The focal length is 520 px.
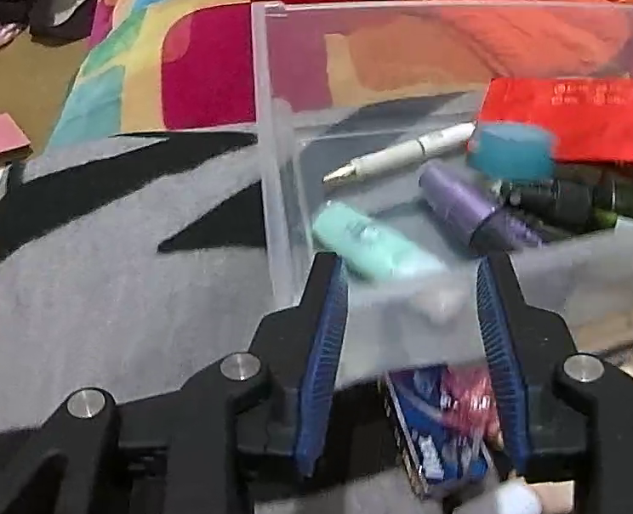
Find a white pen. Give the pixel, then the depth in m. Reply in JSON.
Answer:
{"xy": [407, 155], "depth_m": 0.255}

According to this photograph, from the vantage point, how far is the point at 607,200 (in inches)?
7.73

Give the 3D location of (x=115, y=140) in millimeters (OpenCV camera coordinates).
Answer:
(-119, -61, 285)

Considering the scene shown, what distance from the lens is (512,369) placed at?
0.266 ft

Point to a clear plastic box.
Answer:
[279,99]

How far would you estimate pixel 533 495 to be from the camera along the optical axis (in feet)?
0.498

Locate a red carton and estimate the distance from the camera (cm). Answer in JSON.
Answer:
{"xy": [594, 121], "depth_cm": 22.4}

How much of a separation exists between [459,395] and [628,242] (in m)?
0.081

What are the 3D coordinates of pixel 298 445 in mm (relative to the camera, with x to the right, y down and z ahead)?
(-4, 28, 74)

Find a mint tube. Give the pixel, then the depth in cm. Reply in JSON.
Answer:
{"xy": [364, 240], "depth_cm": 21.9}

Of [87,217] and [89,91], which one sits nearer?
[87,217]

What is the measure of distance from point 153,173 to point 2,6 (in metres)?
0.770

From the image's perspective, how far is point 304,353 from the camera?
0.090 meters

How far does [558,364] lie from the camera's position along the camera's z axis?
0.077 meters

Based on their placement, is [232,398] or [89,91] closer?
[232,398]

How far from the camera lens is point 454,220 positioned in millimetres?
223

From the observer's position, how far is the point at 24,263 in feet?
0.762

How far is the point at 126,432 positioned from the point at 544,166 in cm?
20.3

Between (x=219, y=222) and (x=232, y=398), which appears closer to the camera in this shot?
(x=232, y=398)

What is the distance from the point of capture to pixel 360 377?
0.634 ft

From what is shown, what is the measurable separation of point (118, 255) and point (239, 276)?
0.059 meters
